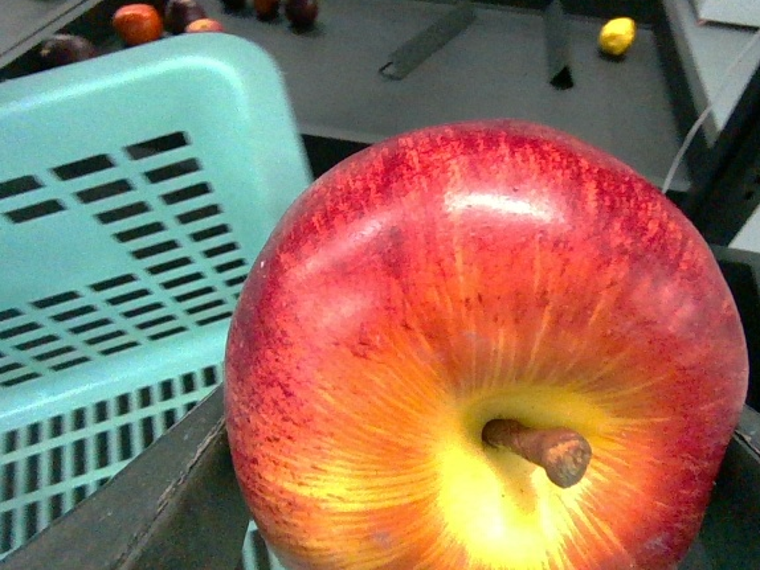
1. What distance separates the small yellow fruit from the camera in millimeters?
1087 millimetres
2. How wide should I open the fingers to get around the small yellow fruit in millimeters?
74 millimetres
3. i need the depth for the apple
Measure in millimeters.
64 millimetres
